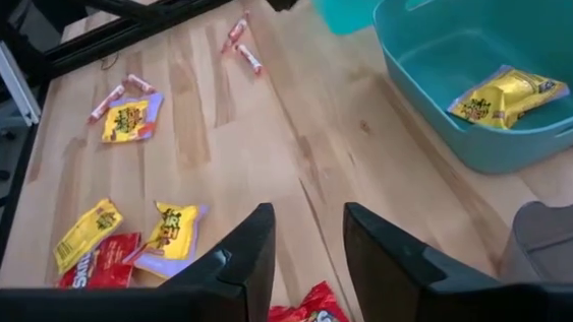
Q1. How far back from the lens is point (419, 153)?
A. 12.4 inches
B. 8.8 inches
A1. A

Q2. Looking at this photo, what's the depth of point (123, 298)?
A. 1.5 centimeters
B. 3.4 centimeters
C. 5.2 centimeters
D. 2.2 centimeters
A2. B

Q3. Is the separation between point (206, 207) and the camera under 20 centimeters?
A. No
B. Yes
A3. A

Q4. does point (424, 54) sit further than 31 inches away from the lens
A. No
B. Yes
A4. A

